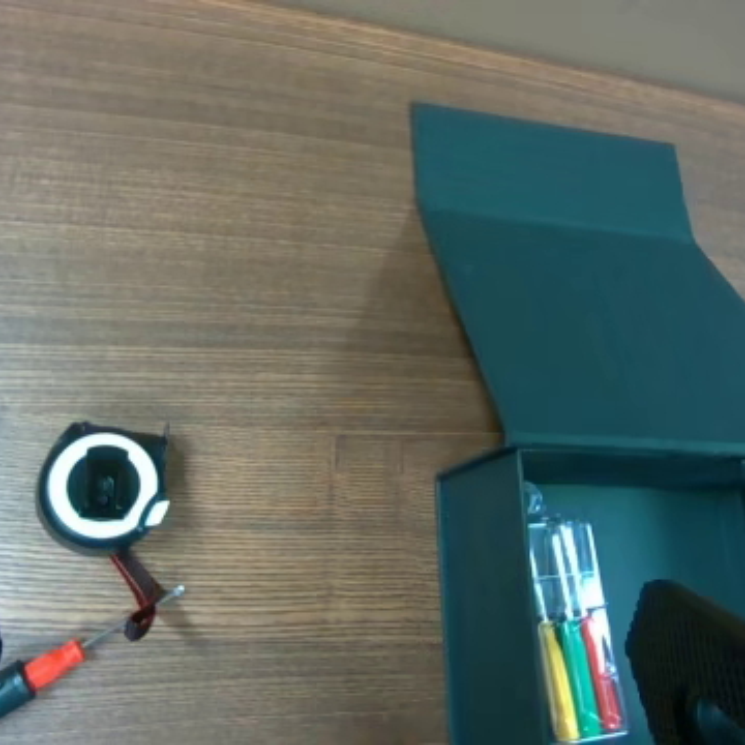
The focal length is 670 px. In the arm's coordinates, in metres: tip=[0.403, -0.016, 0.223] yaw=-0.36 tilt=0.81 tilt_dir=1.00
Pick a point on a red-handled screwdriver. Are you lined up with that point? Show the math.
Red-handled screwdriver: at (19, 679)
Going straight down, the gripper lands at: (204, 604)
Error right in the picture ~ -0.075 m
Error up in the picture ~ -0.030 m
Picture right, in the arm's axes = (cos(yaw), sin(yaw)) = (cos(-0.36), sin(-0.36)) = (0.936, -0.352)
Picture up, in the arm's axes = (-sin(yaw), cos(yaw)) = (0.352, 0.936)
Move = error right * picture right + error up * picture up = -0.075 * (0.936, -0.352) + (-0.030) * (0.352, 0.936) = (-0.081, -0.002) m
New position = tip + move = (0.403, -0.016) + (-0.081, -0.002) = (0.322, -0.018) m
Length of the move = sqrt((-0.081)**2 + (-0.002)**2) = 0.081 m
Lined up (within 0.02 m)? 0.081 >= 0.02, so no
